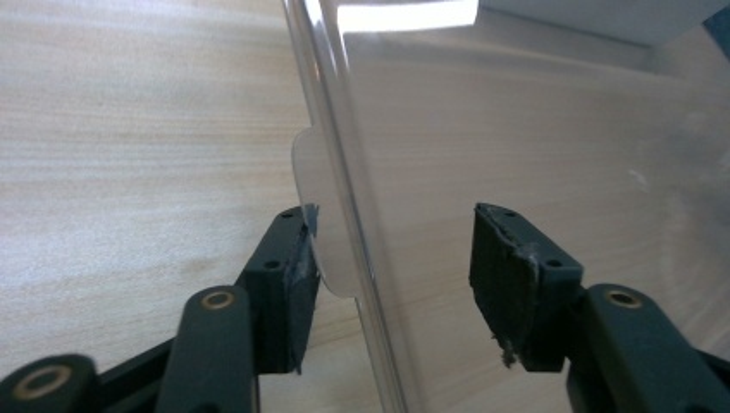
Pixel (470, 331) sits 6.5 in from the camera.
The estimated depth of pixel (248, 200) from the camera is 5.6 in.
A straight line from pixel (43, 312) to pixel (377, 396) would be 4.2 in long.
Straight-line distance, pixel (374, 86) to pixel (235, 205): 3.6 in.
